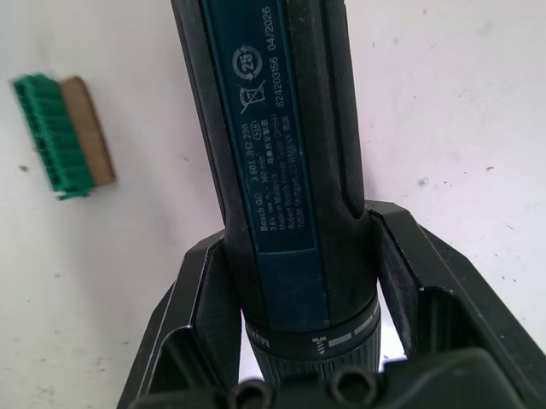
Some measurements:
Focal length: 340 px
- camera depth of the surface at (35, 90): 131 mm
- nearest to cam (the surface at (257, 282)|the surface at (31, 129)): the surface at (257, 282)
- the surface at (430, 75) z distance from camera: 111 mm
- the surface at (255, 135) depth value: 66 mm
- camera depth of the surface at (260, 318): 82 mm
- the surface at (470, 167) depth: 114 mm
- est. distance the surface at (260, 318) to the surface at (257, 282): 11 mm
